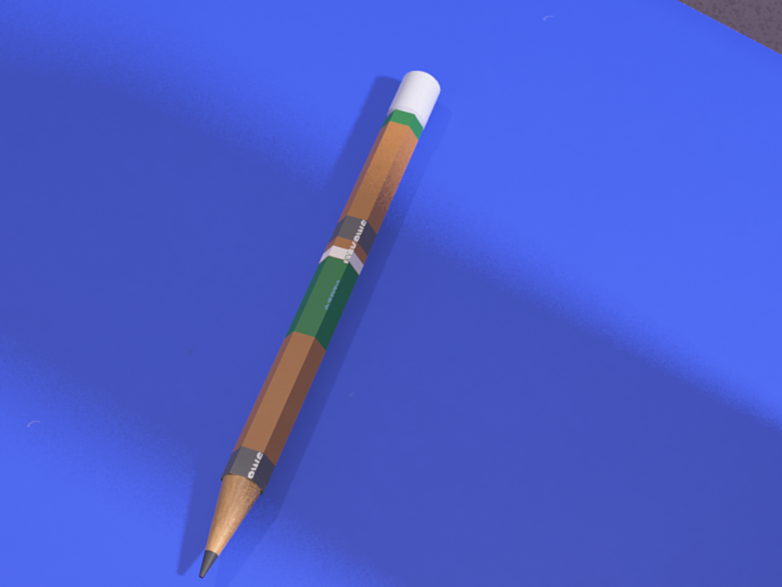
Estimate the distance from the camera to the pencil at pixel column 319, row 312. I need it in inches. 13.6 inches
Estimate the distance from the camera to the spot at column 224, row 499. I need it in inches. 12.6 inches
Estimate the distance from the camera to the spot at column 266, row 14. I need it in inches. 16.2 inches
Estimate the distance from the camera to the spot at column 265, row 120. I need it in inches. 15.3 inches
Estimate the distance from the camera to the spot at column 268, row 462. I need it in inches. 12.8 inches
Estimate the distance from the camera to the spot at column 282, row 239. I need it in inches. 14.5 inches
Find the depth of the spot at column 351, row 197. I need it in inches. 14.5 inches
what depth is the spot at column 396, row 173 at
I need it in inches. 14.6 inches
